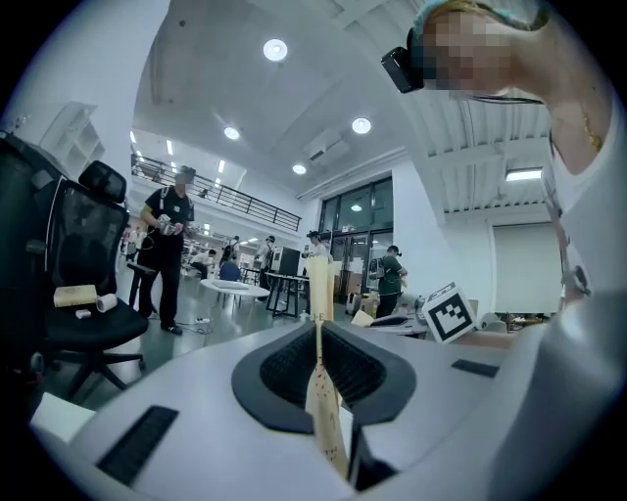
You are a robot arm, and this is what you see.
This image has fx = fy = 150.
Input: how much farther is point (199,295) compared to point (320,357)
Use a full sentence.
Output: How much farther point (199,295) is than point (320,357) from the camera: 231 cm.
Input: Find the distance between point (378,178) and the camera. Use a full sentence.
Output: Relative to the camera, point (378,178) sits at a depth of 412 cm.
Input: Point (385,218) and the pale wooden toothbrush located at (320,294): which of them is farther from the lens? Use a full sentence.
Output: Seen from the camera, of point (385,218) and the pale wooden toothbrush located at (320,294) the further one is point (385,218).
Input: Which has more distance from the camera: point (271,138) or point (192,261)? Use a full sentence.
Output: Of point (192,261) and point (271,138), the one farther from the camera is point (271,138).
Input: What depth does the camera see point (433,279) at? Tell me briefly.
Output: The image puts point (433,279) at a depth of 249 cm.
